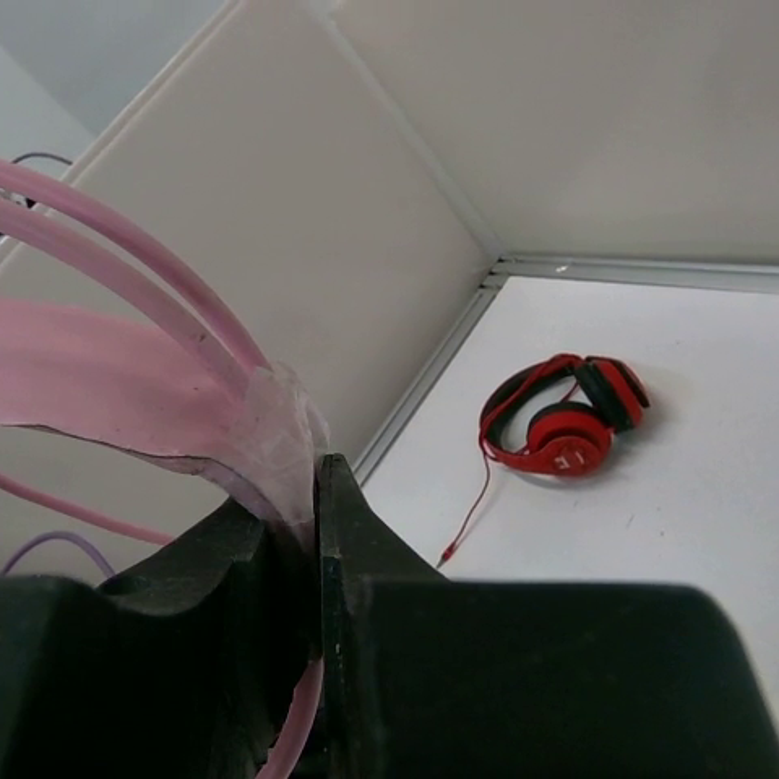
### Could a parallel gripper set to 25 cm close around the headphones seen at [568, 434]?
Yes

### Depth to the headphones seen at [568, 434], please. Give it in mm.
Looks like 688 mm.

